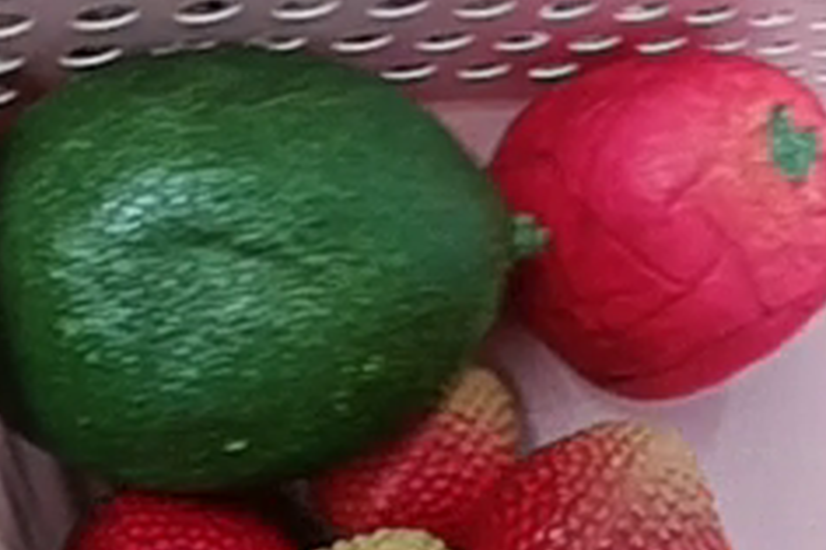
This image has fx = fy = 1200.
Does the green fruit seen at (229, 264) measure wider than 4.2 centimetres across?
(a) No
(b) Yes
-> (b)
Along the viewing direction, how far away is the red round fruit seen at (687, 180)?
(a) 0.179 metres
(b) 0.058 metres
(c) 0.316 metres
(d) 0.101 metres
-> (a)
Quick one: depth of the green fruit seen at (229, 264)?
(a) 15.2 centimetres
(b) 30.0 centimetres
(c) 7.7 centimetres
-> (a)
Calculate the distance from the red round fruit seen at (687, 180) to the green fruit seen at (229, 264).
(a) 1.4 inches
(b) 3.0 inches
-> (b)
